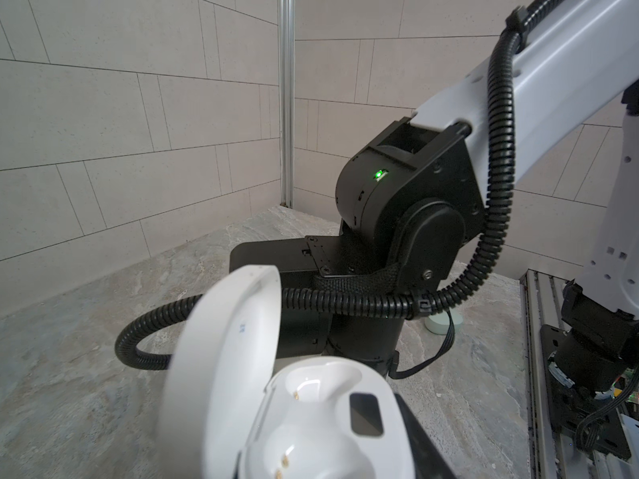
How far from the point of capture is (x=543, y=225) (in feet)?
1.92

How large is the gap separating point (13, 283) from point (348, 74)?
79.4 cm

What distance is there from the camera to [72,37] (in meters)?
0.44

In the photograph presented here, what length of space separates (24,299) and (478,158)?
0.69m

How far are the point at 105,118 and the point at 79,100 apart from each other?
0.04m

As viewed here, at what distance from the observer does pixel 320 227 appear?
30.50 inches

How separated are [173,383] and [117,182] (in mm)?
622

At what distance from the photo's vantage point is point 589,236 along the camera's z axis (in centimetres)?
54.9

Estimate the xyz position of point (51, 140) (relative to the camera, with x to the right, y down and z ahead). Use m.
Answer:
(-0.429, -0.149, 0.451)

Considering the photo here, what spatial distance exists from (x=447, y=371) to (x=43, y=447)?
1.583ft

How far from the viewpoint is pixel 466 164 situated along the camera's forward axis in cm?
13.1

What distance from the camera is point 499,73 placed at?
5.16 inches

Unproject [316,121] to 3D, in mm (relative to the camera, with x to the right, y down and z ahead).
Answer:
(-9, -328, 819)

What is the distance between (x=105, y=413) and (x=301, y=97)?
31.46 inches

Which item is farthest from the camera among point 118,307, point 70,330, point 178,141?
point 178,141

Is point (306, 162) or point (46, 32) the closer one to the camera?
point (46, 32)

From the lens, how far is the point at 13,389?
32.8 centimetres

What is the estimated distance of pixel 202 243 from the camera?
661 mm

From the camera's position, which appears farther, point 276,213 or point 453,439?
point 276,213

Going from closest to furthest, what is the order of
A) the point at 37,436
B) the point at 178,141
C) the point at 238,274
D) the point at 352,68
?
the point at 238,274 → the point at 37,436 → the point at 178,141 → the point at 352,68

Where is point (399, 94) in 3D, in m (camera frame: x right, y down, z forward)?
(0.197, -0.332, 0.670)

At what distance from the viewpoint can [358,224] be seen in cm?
15.1

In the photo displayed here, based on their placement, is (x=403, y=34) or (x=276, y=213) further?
(x=276, y=213)
